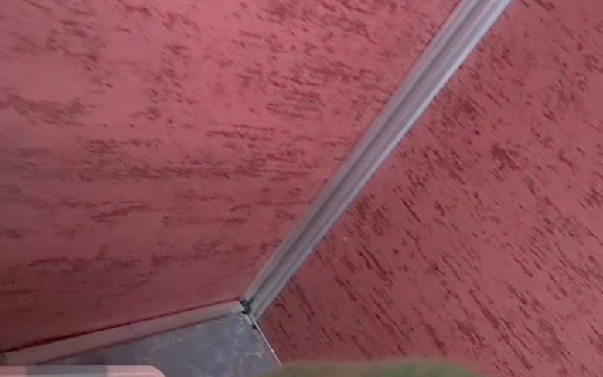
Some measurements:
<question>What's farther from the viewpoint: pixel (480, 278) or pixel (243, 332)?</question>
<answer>pixel (243, 332)</answer>
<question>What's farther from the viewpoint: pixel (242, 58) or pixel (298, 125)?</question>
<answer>pixel (298, 125)</answer>
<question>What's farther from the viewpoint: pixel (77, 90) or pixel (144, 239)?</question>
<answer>pixel (144, 239)</answer>
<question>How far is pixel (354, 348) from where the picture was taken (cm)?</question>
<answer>79.2 centimeters</answer>
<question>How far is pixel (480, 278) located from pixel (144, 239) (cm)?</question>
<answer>42.6 centimeters</answer>
